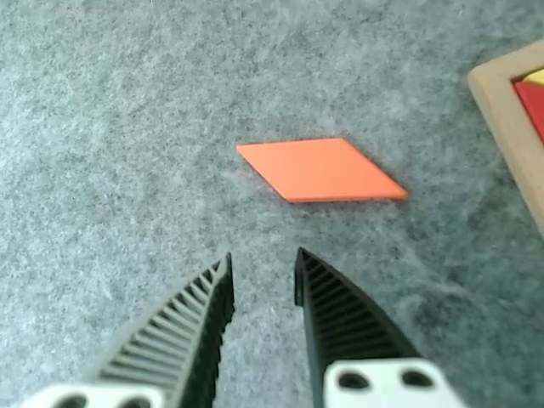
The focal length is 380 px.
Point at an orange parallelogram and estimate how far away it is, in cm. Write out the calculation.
Position in the image: (321, 171)
Edge pixels: (321, 139), (322, 202)
Apparent size = √((322 − 321)² + (202 − 139)²) = 63 px
True size ≈ 2.5 cm
Depth = focal length × true size ÷ apparent size = 380 × 2.5 ÷ 63 = 15.1 cm
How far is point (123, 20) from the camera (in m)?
0.211
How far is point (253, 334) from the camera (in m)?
0.154
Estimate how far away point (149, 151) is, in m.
0.187
